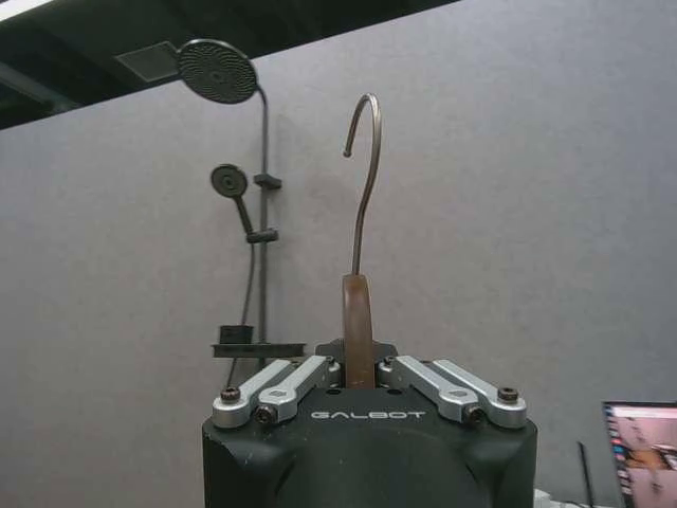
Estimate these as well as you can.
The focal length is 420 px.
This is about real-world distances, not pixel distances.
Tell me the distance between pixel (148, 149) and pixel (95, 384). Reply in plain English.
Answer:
The distance from pixel (148, 149) to pixel (95, 384) is 0.94 meters.
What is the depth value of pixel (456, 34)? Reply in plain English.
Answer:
The photo places pixel (456, 34) at a depth of 1.27 meters.
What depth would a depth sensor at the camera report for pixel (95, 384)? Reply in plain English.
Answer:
From where the picture was taken, pixel (95, 384) is about 1.56 meters away.
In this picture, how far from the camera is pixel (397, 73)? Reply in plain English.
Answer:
Pixel (397, 73) lies at roughly 1.32 meters from the camera.
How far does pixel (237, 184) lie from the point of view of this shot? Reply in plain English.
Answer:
In camera coordinates, pixel (237, 184) has a depth of 1.24 meters.
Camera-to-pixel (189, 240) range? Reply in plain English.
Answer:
From the viewpoint of this photo, pixel (189, 240) is 1.51 meters away.
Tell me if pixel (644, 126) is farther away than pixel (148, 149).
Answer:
No.
